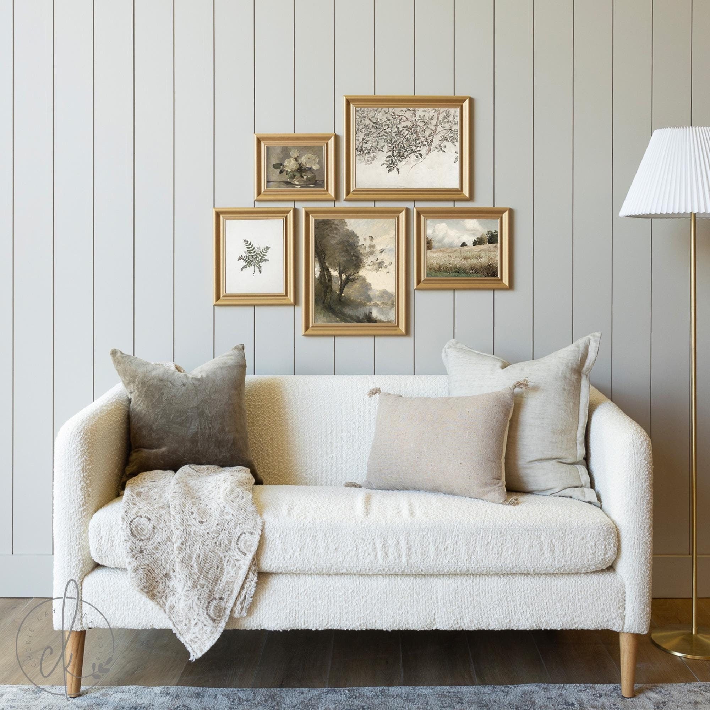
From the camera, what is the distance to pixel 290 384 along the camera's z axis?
2379 mm

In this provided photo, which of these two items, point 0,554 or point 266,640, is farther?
point 0,554

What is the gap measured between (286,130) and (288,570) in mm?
1631

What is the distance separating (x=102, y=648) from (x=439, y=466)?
1.21 metres

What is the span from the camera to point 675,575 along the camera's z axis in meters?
2.52

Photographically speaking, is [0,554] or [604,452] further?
[0,554]

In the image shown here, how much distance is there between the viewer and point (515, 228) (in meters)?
2.53

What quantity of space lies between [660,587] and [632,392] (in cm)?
76

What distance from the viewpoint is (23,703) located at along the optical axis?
174 cm

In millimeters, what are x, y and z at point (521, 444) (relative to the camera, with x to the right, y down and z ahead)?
(531, 286, 2074)

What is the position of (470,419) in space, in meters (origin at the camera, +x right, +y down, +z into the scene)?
(0.36, 0.20, 1.99)

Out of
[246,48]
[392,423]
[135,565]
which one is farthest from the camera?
[246,48]

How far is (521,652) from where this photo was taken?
6.65 ft

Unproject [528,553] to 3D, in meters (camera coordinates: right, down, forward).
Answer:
(0.47, 0.54, 1.76)

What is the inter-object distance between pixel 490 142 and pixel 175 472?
168 cm

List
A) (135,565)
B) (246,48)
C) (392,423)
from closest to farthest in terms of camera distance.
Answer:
1. (135,565)
2. (392,423)
3. (246,48)

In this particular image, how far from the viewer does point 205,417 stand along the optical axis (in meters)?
2.09

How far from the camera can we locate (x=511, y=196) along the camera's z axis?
2.52 metres

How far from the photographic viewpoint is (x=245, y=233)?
2.53m

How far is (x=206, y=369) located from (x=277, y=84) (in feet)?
3.74

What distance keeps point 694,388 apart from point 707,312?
0.53 meters

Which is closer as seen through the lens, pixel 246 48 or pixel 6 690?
pixel 6 690

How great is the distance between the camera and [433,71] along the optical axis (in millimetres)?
2490
